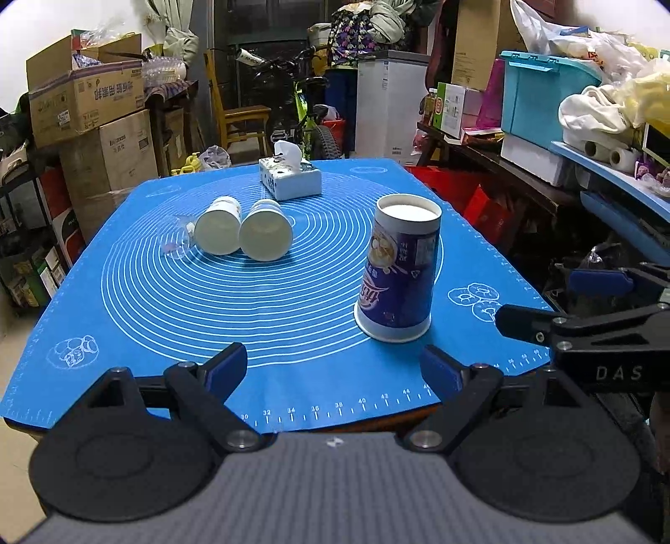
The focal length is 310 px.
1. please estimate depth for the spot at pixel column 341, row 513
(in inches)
1.6 in
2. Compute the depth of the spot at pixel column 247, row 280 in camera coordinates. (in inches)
14.3 in
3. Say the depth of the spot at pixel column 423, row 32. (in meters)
1.641 m
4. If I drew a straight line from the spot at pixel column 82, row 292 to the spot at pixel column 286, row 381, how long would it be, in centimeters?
32.7 cm
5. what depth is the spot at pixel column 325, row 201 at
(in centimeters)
55.3 cm
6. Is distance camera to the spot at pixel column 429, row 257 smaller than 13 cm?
No
